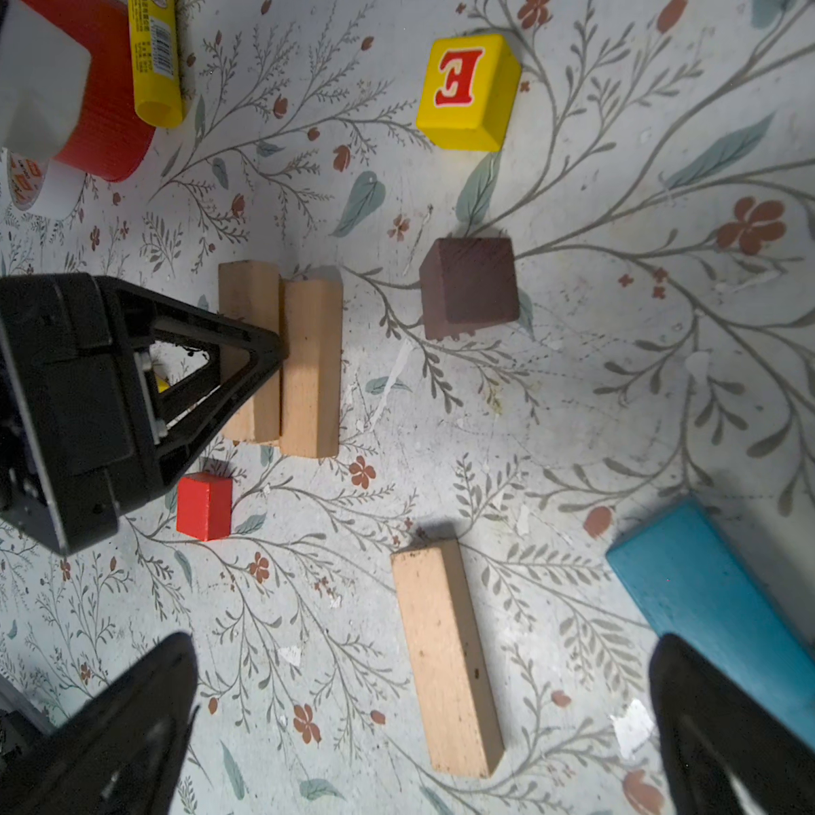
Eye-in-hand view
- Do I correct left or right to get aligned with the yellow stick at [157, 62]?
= left
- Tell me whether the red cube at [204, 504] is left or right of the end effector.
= left
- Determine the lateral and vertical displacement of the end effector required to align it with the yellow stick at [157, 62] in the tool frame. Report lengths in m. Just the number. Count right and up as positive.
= (-0.153, 0.132)
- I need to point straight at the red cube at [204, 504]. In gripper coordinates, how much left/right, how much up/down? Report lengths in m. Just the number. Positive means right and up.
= (-0.116, -0.071)
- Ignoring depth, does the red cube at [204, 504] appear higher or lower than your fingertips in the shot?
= higher
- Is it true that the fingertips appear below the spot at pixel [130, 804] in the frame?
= no
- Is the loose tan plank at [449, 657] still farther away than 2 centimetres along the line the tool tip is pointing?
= yes
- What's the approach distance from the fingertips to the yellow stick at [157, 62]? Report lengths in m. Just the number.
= 0.263
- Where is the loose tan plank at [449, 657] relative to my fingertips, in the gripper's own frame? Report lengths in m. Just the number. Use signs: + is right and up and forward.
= (0.011, -0.067, 0.048)
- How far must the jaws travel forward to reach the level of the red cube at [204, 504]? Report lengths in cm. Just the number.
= 13.6
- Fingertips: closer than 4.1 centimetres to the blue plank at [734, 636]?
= no
